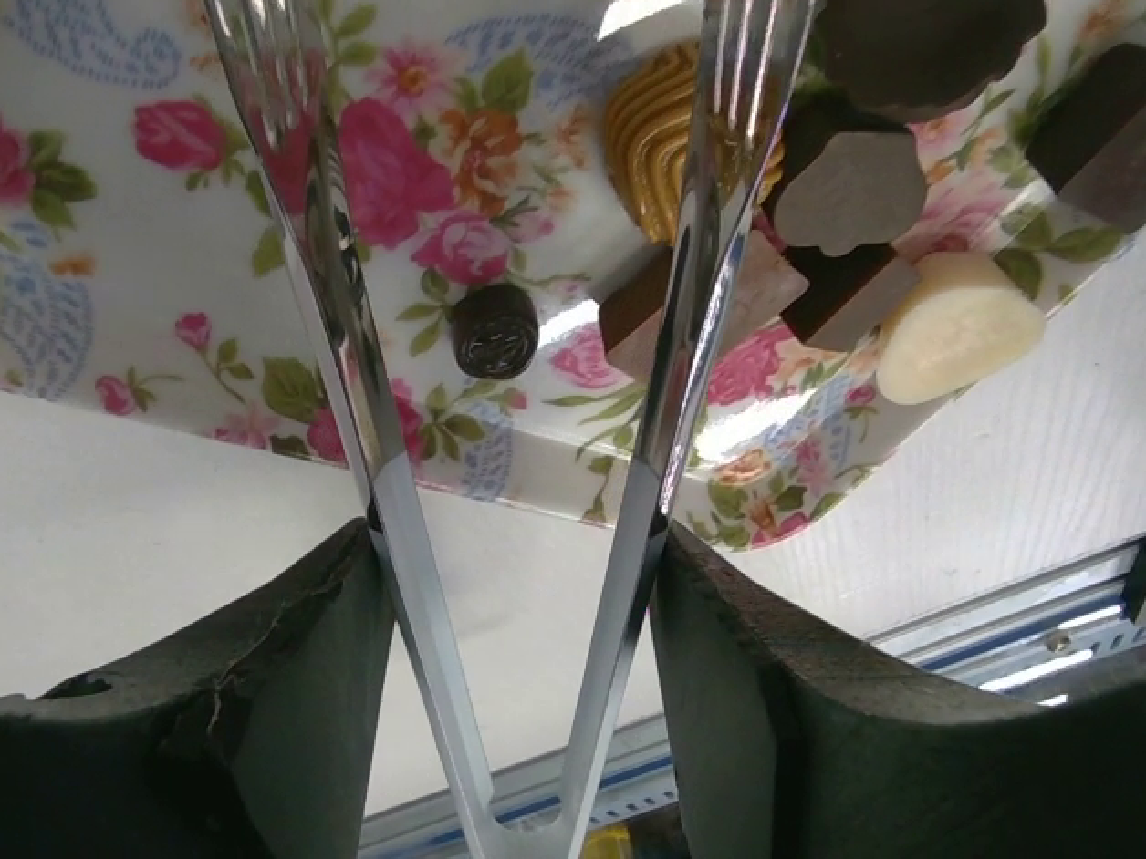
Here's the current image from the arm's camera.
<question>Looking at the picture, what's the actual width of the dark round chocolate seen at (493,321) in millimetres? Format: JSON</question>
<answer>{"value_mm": 16}</answer>
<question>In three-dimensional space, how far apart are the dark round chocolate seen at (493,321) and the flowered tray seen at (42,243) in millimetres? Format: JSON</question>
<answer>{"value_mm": 77}</answer>
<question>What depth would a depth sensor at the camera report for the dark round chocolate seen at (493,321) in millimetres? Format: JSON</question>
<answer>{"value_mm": 152}</answer>
